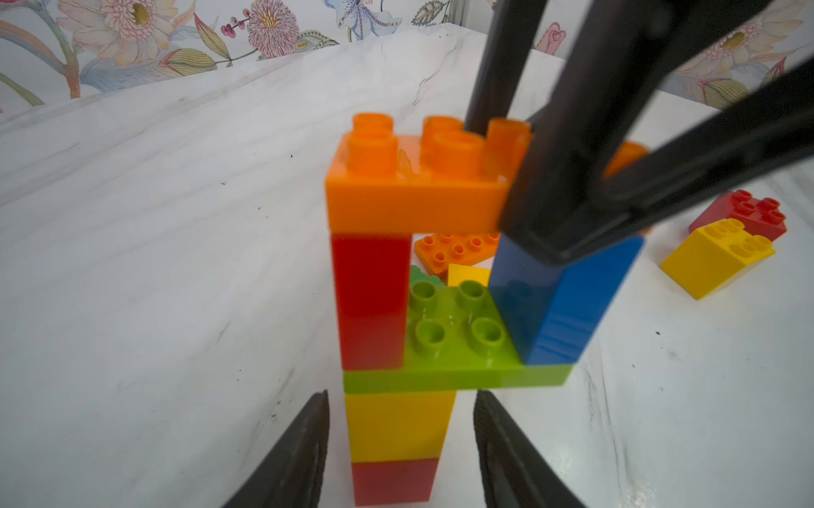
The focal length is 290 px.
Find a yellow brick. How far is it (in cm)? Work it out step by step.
Position in the image: (416, 429)
Opposite edges: (348, 428), (447, 425)
Apparent span = √((447 - 348)² + (428 - 425)²) = 99 px
Actual span ≈ 2.9 cm
Depth = focal length · actual span / apparent span = 290 · 2.9 / 99 = 8.5 cm
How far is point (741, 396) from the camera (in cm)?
16.2
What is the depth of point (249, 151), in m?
0.298
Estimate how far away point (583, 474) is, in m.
0.136
